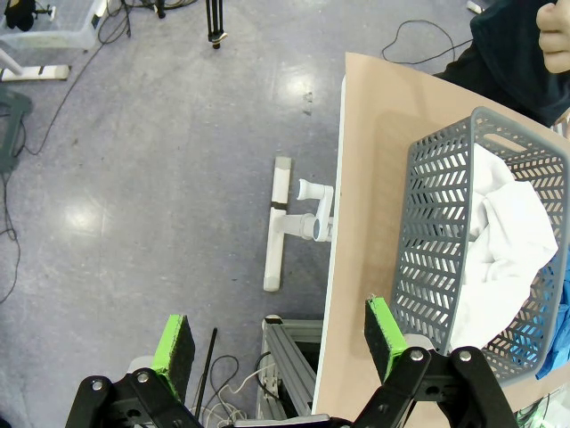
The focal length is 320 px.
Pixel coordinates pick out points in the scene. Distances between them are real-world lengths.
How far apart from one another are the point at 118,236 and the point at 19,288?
566mm

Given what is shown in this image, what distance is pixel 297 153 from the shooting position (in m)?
1.26

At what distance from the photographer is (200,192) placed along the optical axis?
3.895 ft

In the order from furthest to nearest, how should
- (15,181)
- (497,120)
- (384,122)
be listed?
(15,181) → (384,122) → (497,120)

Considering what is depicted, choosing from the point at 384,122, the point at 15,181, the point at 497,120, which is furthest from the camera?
the point at 15,181

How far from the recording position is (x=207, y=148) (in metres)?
1.19

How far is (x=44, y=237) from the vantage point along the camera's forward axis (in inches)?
41.31

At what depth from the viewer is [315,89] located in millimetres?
1275

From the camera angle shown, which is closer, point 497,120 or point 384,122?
point 497,120

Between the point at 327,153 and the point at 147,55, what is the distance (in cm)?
85.7

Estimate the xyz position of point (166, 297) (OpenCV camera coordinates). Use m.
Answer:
(-0.461, 0.312, 1.163)

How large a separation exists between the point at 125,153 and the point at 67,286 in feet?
1.94

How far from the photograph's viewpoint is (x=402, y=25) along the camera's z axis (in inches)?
54.08

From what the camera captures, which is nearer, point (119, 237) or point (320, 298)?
point (119, 237)

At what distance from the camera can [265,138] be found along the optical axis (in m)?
1.23

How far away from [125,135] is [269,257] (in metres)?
0.74

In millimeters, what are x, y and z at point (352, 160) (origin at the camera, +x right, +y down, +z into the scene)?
(78, -66, 374)

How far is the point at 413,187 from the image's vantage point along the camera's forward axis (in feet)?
1.20

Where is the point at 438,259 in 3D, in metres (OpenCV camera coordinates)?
(0.156, 0.044, 0.304)

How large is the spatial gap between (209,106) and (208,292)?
72.0 centimetres

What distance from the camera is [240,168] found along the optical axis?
121.5 cm

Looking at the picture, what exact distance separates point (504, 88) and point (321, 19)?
3.113ft

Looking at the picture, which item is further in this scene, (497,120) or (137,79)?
(137,79)
